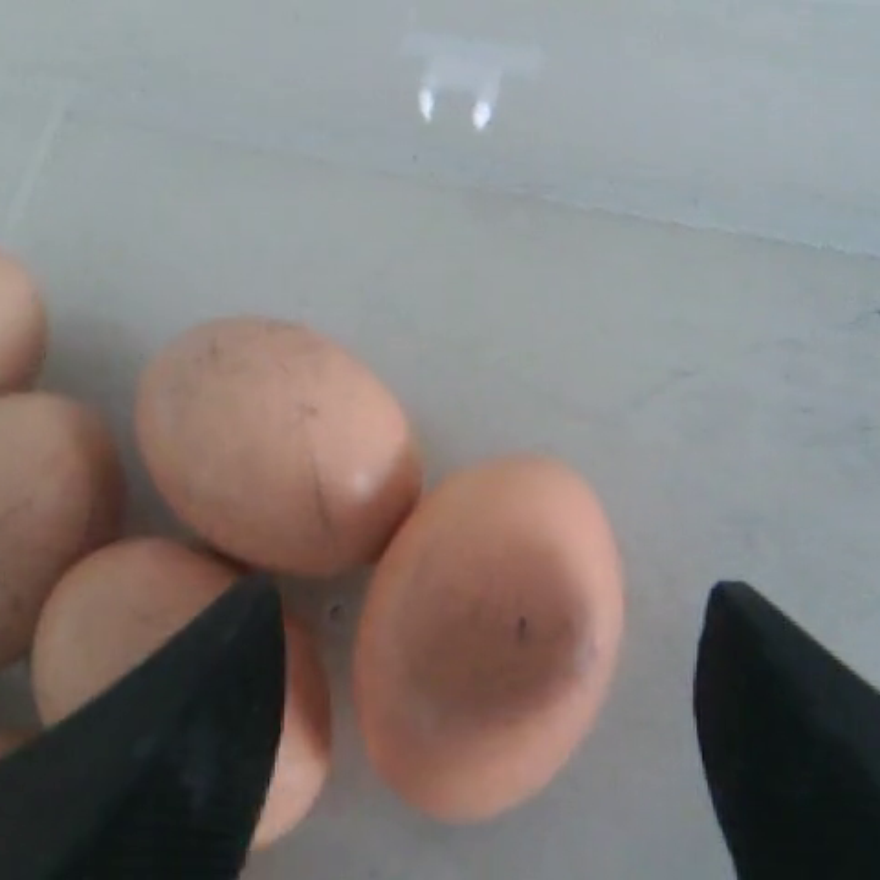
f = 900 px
i need the depth for the brown eggs
Answer:
roughly 13.2 cm
one of the brown eggs, width
Answer:
roughly 4.1 cm
